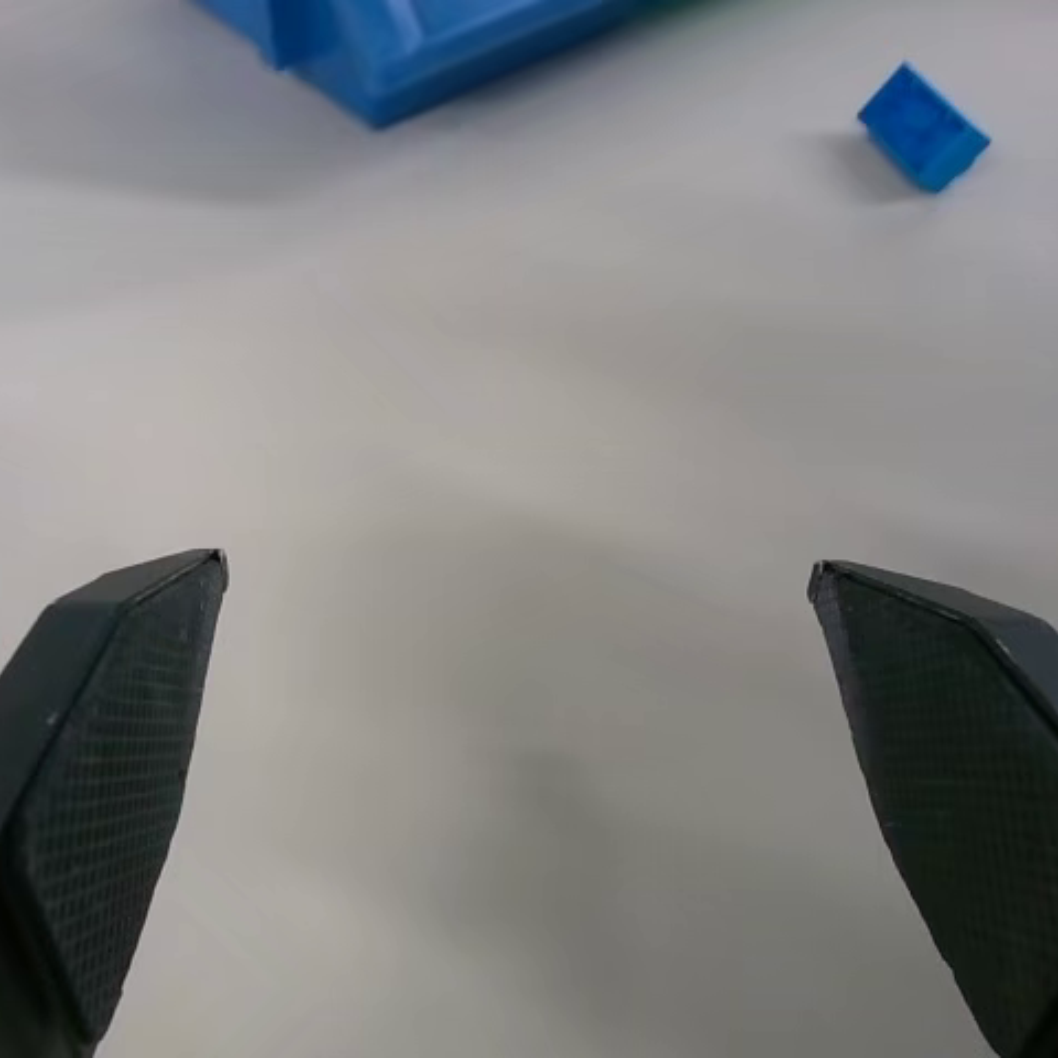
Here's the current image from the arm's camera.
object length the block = 3 cm.
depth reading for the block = 21 cm.
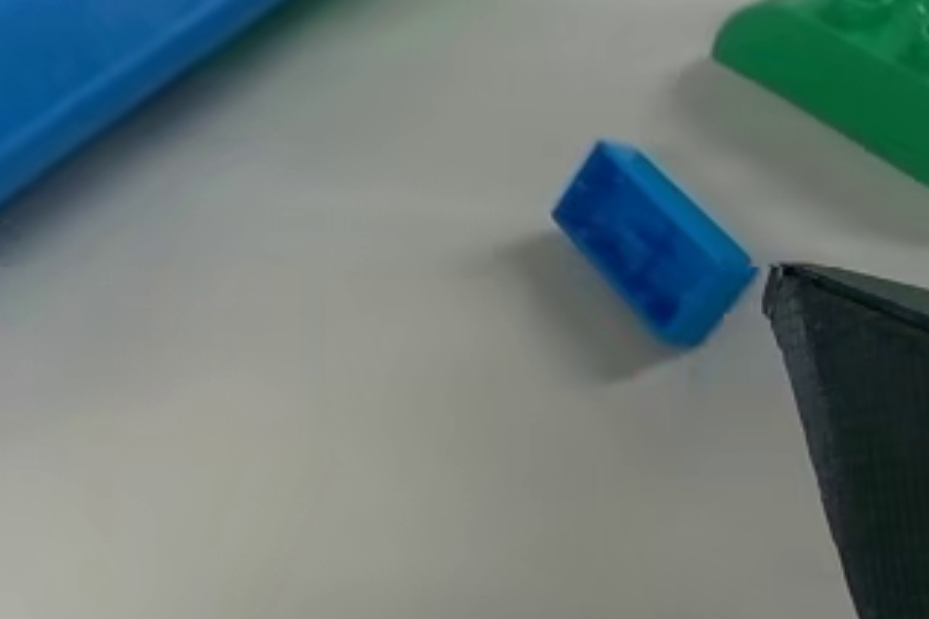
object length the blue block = 3 cm.
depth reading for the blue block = 17 cm.
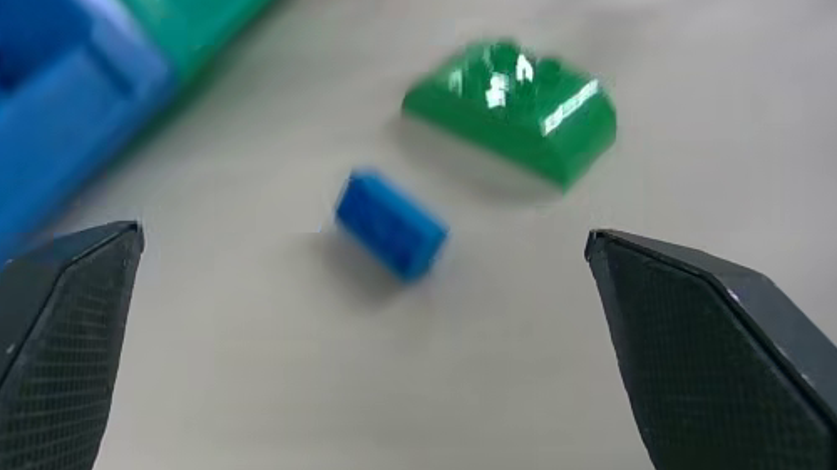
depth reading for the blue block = 17 cm.
